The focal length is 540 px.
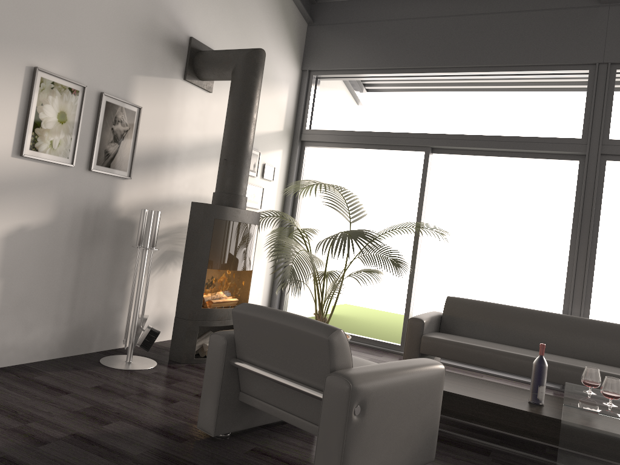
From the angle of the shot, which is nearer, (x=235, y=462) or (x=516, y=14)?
(x=235, y=462)

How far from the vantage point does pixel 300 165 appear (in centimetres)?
645

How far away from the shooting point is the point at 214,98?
5.06 meters

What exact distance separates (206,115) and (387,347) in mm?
3050

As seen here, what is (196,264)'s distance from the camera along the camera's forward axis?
4.12 metres

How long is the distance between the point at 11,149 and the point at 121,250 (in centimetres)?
119

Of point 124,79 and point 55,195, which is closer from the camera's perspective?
point 55,195

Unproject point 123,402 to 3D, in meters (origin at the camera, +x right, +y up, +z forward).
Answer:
(-1.07, -1.10, 3.08)

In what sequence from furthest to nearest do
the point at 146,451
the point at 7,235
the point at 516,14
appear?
1. the point at 516,14
2. the point at 7,235
3. the point at 146,451

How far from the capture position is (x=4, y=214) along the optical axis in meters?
3.34

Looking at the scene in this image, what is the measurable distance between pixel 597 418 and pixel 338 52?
4661mm

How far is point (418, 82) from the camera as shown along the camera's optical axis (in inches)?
299

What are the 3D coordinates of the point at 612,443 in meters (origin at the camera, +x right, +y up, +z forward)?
(1.63, -1.25, 2.89)

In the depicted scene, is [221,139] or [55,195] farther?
[221,139]

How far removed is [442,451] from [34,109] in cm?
323

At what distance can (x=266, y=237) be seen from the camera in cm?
615

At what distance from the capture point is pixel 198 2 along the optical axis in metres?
4.73

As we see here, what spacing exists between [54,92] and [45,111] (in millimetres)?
145

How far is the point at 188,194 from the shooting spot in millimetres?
4867

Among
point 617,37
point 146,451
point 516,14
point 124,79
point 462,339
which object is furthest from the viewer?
point 516,14

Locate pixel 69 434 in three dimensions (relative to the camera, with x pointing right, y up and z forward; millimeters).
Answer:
(-1145, -1062, 2559)

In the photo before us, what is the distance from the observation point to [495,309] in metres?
4.85

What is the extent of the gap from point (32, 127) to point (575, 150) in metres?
4.60
